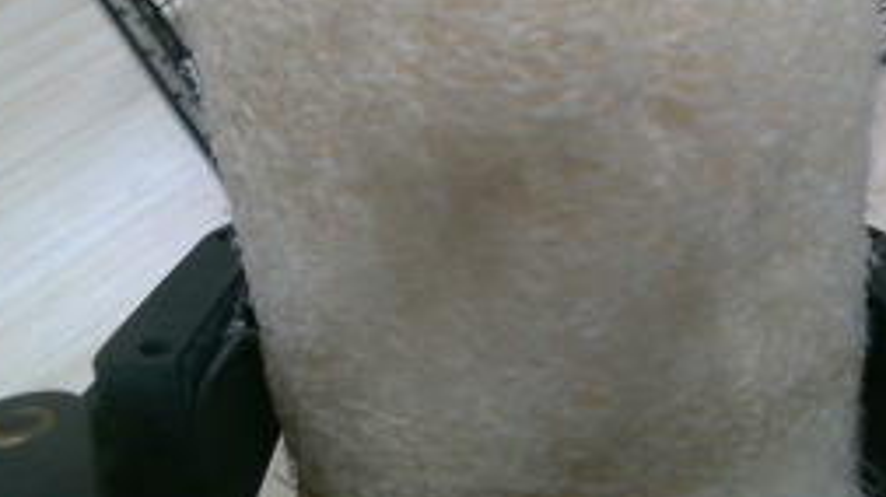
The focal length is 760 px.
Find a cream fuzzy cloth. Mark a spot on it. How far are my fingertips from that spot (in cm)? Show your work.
Where the fingertips would meet: pixel (530, 264), depth ≈ 11.4 cm
Cream fuzzy cloth: pixel (548, 229), depth ≈ 5.6 cm
Forward = object depth − fingertip depth = 5.6 − 11.4 = -5.8 cm
Right of the fingertips ≈ -0.4 cm
Down from the fingertips ≈ -0.6 cm
Distance = √(forward² + right² + down²) = √((-5.8)² + (-0.4)² + (-0.6)²) = 5.8 cm
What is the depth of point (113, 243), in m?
0.265
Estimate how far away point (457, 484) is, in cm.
6.4
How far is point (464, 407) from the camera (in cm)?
6.2
